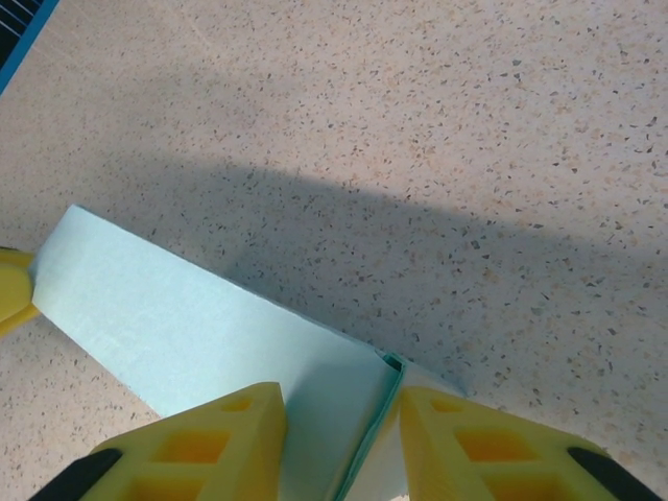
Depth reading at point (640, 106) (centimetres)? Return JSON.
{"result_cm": 18.4}

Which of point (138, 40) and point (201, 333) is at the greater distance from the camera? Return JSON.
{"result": "point (138, 40)"}

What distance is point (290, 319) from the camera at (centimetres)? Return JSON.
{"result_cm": 10.4}

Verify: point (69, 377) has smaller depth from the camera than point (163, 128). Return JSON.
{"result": true}

